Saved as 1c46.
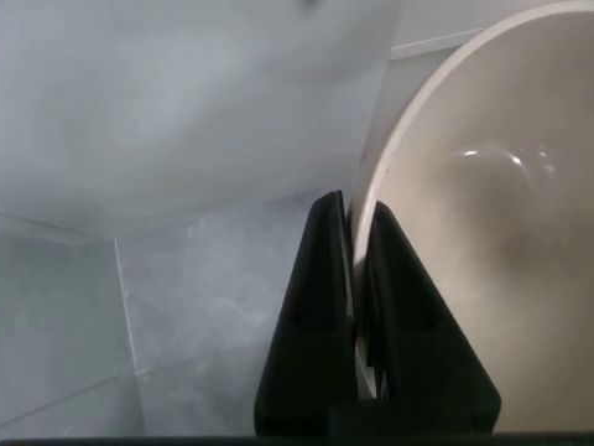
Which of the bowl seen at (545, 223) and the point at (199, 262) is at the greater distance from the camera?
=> the point at (199, 262)
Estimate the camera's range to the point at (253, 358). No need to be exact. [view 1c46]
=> 0.71 m
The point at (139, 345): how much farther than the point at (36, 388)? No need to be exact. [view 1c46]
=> 0.21 m
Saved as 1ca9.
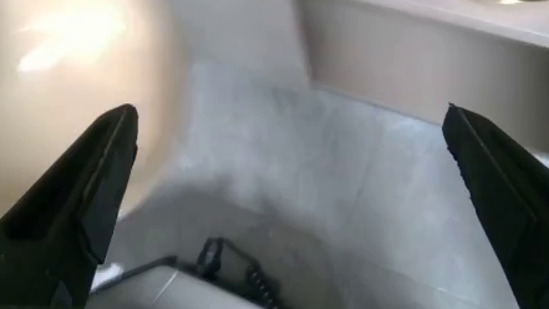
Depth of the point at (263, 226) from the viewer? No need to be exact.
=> 0.79 m
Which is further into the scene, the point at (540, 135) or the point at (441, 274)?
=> the point at (441, 274)
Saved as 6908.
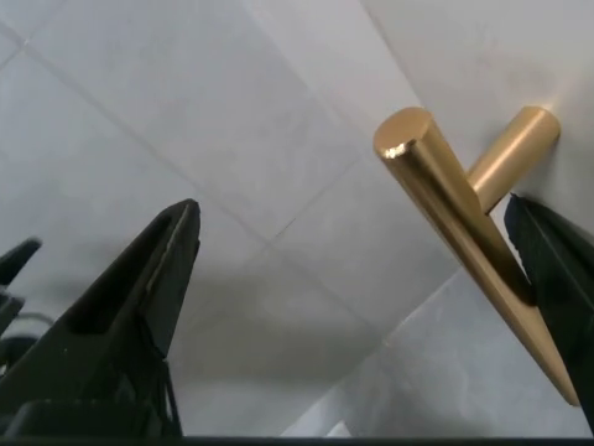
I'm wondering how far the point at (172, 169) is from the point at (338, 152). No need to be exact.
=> 0.21 m
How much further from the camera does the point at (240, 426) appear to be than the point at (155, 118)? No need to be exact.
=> 0.41 m
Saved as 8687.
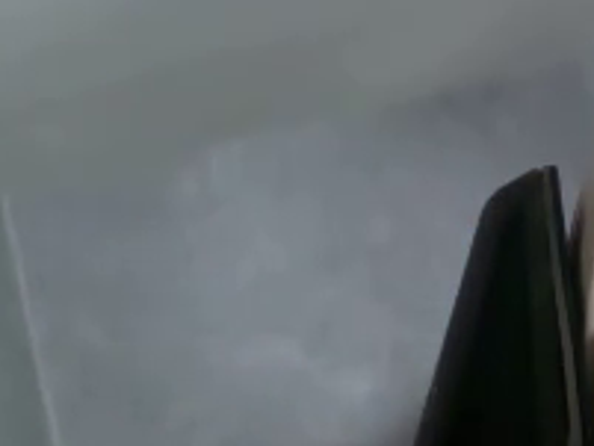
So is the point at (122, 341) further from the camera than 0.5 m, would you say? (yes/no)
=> yes
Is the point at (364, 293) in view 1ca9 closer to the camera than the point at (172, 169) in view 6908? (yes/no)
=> no
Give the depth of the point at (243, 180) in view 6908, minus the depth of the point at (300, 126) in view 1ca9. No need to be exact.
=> -0.28 m
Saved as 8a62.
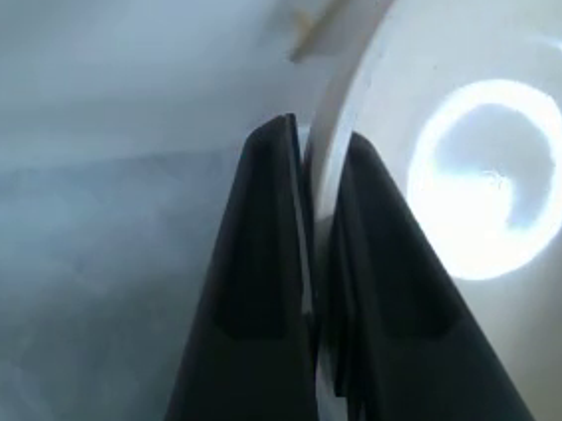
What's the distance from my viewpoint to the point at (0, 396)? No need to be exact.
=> 0.91 m
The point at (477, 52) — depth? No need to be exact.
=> 0.16 m
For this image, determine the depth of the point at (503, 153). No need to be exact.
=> 0.18 m
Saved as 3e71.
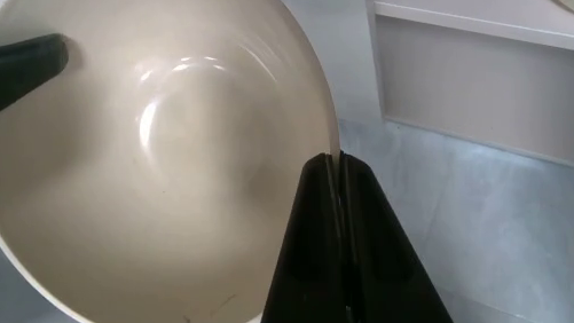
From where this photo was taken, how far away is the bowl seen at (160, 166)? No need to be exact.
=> 0.21 m
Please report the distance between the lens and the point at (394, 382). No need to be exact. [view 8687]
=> 0.72 m
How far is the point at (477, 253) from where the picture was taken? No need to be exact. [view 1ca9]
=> 0.72 m
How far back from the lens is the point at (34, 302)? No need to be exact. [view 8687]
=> 0.77 m
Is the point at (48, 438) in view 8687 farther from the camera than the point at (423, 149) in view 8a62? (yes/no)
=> yes
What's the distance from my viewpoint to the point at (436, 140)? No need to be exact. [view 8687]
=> 0.73 m
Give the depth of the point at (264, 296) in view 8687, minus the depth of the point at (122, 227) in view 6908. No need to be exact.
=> 0.21 m
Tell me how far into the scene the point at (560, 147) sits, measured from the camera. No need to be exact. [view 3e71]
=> 0.51 m
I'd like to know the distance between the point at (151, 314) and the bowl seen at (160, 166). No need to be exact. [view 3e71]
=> 0.08 m
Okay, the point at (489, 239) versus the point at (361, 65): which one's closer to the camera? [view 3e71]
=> the point at (361, 65)
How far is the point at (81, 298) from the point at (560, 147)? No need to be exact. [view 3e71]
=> 0.60 m
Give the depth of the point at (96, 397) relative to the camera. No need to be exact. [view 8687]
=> 0.76 m
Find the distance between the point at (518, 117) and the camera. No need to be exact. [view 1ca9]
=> 0.60 m
